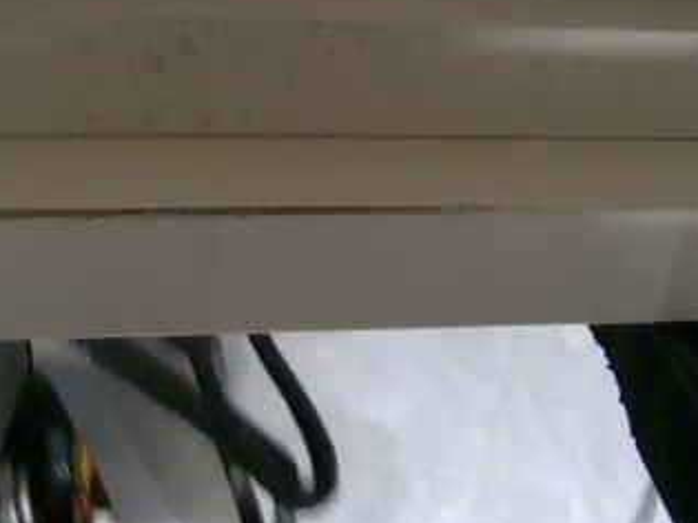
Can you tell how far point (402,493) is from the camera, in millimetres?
994mm

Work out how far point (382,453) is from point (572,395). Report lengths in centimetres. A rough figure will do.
26cm

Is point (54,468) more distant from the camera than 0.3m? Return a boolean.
true

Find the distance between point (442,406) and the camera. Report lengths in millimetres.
939mm

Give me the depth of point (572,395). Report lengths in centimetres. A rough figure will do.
98cm

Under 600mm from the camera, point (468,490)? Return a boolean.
false

